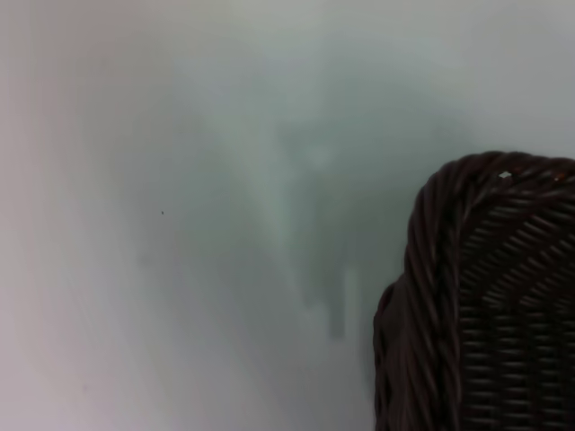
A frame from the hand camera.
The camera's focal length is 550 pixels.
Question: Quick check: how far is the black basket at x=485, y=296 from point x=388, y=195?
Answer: Estimated: 6.9 cm.

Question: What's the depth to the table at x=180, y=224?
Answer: Somewhere near 25.6 cm.

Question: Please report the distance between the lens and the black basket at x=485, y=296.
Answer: Maybe 25.6 cm.

